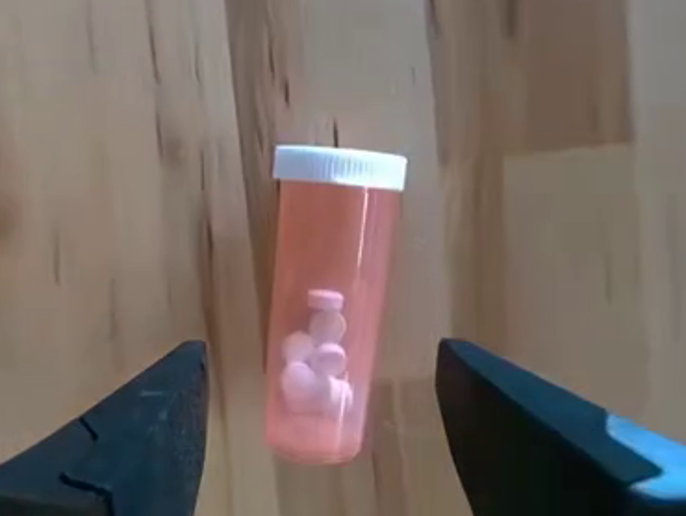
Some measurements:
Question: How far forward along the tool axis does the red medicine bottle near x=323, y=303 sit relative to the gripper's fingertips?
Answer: 2.3 centimetres

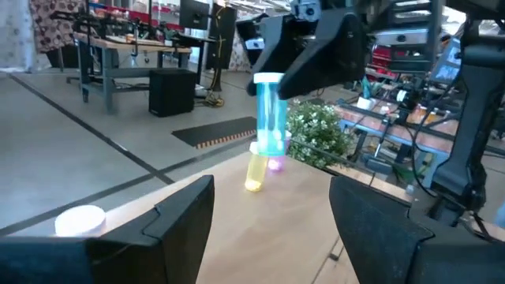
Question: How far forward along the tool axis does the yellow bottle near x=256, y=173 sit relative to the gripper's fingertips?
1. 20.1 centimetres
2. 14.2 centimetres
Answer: 1. 20.1 centimetres

